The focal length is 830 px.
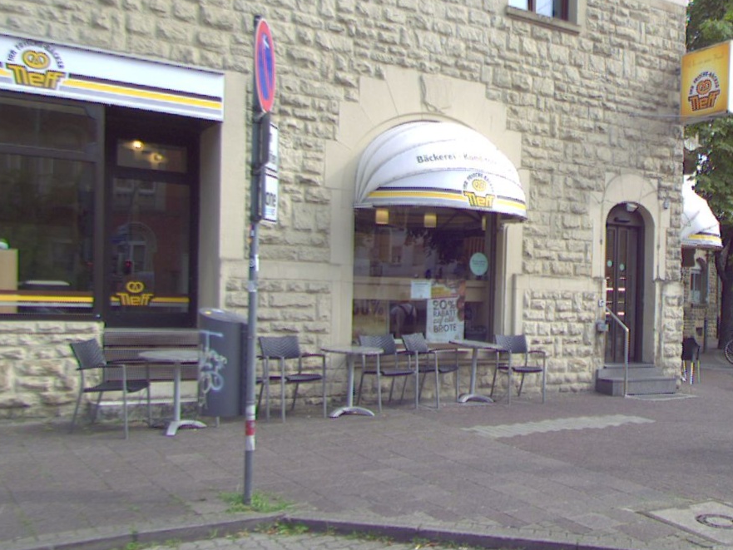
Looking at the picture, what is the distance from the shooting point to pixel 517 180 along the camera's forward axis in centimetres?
1007

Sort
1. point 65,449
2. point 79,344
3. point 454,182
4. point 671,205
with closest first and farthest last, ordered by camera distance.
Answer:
point 65,449
point 79,344
point 454,182
point 671,205

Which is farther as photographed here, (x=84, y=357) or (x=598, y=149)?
(x=598, y=149)

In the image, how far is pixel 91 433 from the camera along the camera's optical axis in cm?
803

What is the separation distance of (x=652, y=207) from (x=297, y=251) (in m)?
5.77

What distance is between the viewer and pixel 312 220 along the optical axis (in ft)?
32.6

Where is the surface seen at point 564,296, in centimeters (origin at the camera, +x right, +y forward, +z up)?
(282, 1150, -29)

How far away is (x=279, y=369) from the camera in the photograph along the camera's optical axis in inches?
367

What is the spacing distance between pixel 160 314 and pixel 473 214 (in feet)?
14.3

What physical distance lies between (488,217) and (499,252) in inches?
23.6

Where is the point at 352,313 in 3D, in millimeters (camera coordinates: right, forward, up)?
(-160, 11192, -495)

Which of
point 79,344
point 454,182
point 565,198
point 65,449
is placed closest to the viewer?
point 65,449

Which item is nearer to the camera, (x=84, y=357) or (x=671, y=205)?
(x=84, y=357)

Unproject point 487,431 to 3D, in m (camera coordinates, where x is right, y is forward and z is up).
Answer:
(1.23, 8.20, -1.52)

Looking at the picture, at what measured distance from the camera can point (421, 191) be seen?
9519 mm

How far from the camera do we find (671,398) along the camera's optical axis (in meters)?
11.0

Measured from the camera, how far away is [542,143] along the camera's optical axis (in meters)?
11.4

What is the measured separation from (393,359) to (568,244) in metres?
3.22

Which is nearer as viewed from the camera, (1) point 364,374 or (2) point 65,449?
(2) point 65,449

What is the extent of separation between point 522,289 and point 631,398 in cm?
212

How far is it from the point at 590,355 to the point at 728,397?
2118 millimetres

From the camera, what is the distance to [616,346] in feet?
45.1

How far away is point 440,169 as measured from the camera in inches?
377
